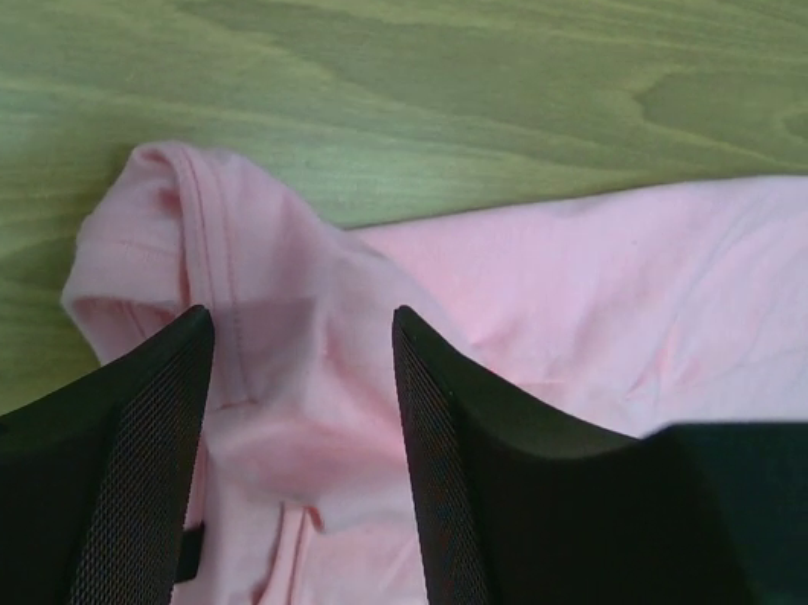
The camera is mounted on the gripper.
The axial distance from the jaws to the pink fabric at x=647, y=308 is 5.8 centimeters.
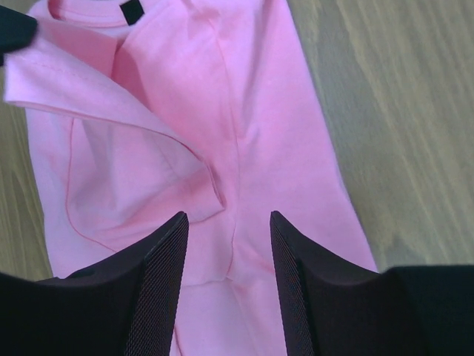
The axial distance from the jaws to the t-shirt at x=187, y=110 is 9.4 centimeters.
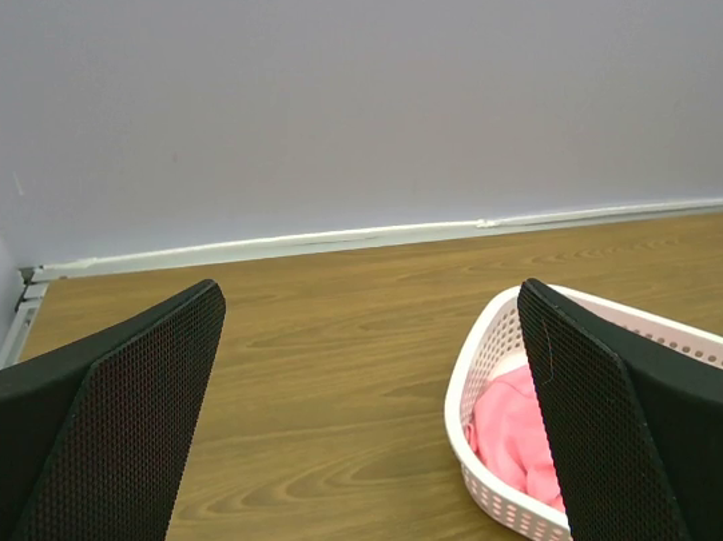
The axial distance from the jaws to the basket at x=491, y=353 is 14.5 centimeters.
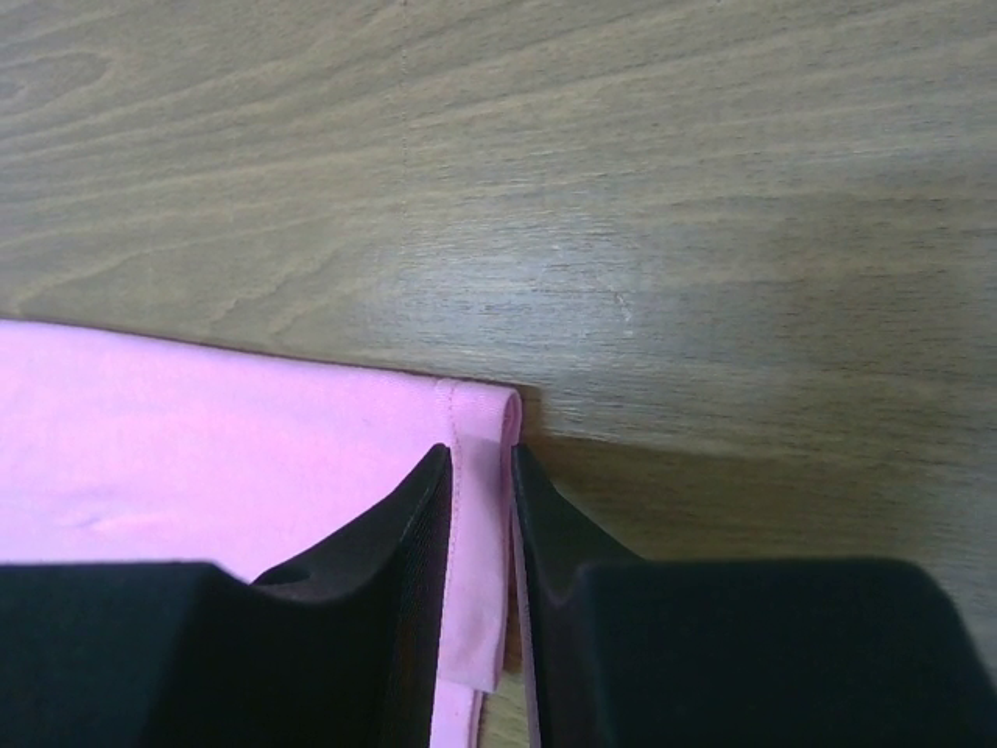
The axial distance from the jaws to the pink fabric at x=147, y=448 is 5.2 centimeters.
